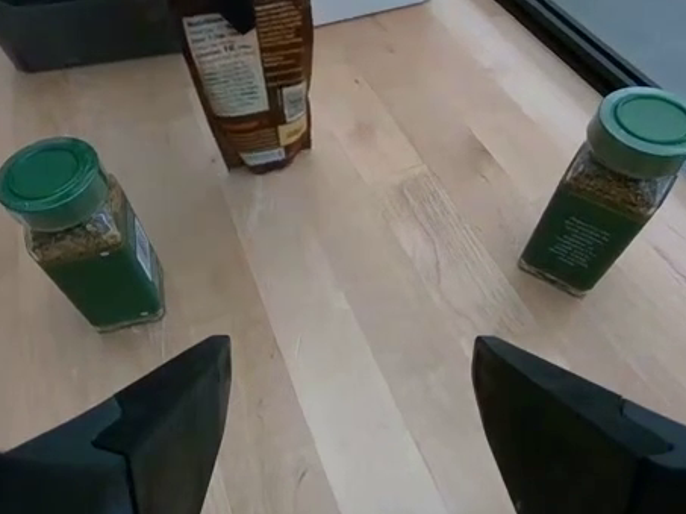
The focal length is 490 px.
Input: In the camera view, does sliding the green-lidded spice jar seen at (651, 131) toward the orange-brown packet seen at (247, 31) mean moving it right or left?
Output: Left
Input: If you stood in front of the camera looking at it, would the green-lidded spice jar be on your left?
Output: Yes
